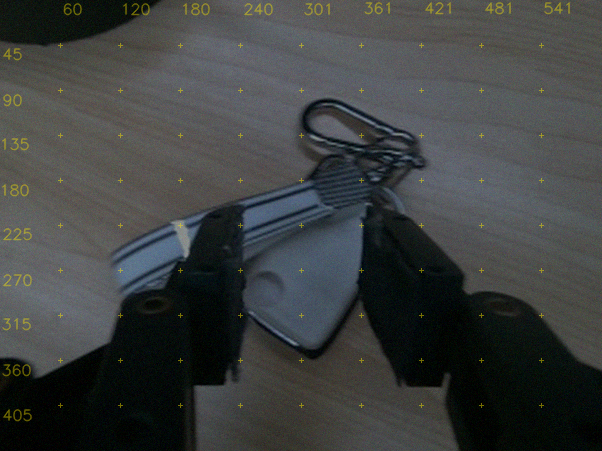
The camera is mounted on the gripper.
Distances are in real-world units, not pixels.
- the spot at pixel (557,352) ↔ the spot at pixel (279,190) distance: 9.1 centimetres
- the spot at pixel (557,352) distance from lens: 6.3 centimetres
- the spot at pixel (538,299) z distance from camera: 16.1 centimetres
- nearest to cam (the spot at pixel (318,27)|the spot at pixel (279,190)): the spot at pixel (279,190)
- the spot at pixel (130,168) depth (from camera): 15.6 centimetres
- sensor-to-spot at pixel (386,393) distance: 15.3 centimetres
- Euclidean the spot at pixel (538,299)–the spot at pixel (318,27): 13.6 centimetres
